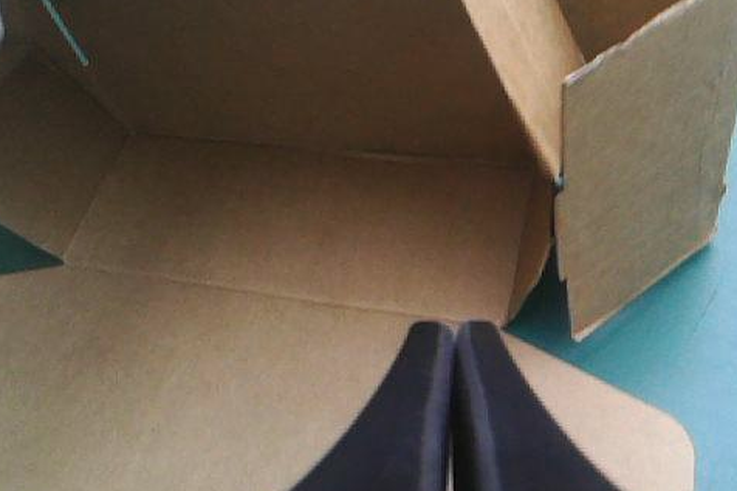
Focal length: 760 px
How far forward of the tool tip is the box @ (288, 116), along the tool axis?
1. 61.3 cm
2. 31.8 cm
2
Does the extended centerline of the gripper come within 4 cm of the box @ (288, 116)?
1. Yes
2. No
2
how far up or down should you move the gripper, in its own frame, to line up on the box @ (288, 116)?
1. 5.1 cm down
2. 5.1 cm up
1
